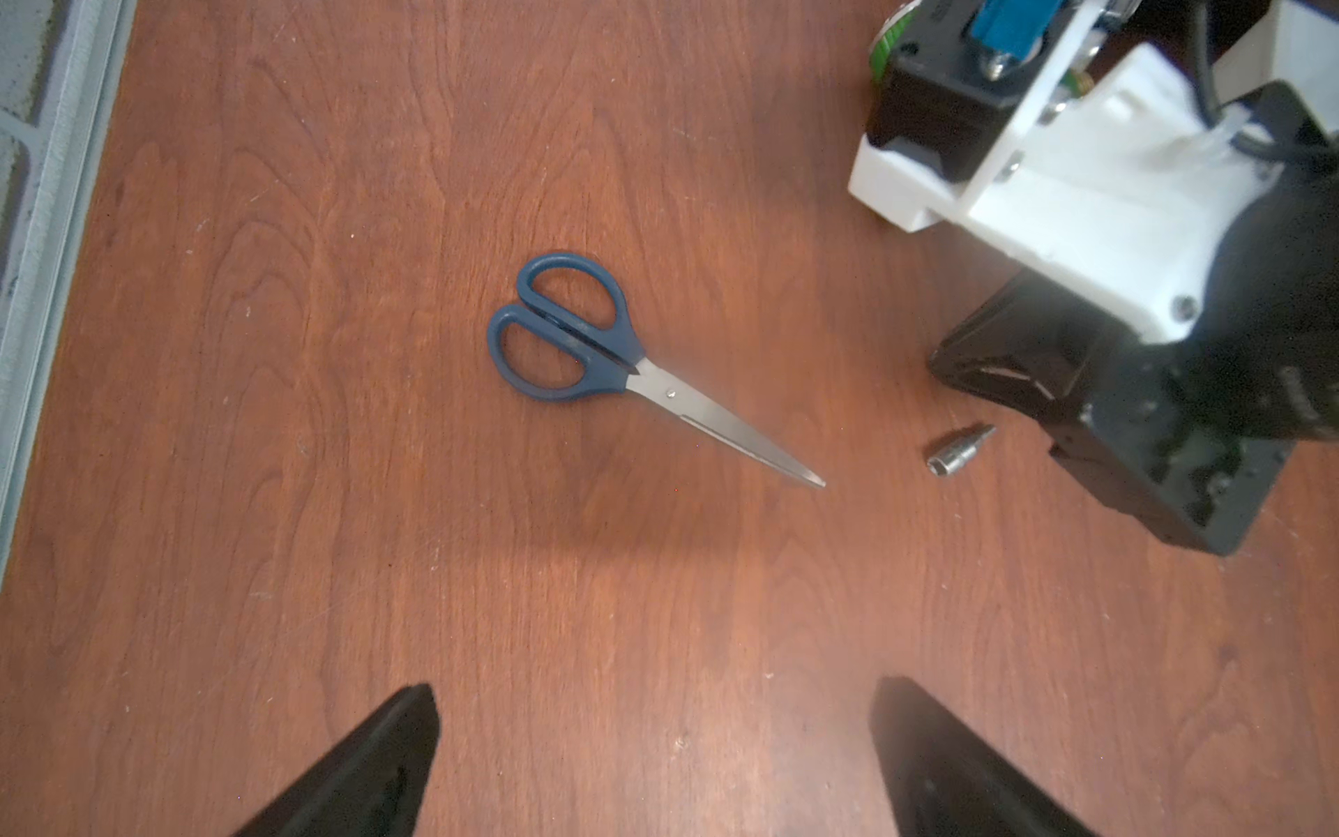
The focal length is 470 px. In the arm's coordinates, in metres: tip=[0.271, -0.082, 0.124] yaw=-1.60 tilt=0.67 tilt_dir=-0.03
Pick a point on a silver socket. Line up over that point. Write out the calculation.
Silver socket: at (957, 453)
Going straight down, the gripper lands at: (660, 608)
Offset right in the picture ≈ 0.135 m
Offset up in the picture ≈ 0.063 m
Picture right, in the arm's axes = (cos(yaw), sin(yaw)) = (cos(-1.60), sin(-1.60)) = (-0.029, -1.000)
Picture up, in the arm's axes = (-sin(yaw), cos(yaw)) = (1.000, -0.029)
Move = offset right × picture right + offset up × picture up = 0.135 × (-0.029, -1.000) + 0.063 × (1.000, -0.029) = (0.059, -0.137) m
New position = tip + move = (0.271, -0.082) + (0.059, -0.137) = (0.330, -0.219) m
Distance to move = √(0.059² + (-0.137)²) = 0.149 m
Already lined up (within 0.02 m)? 0.149 ≥ 0.02, so no
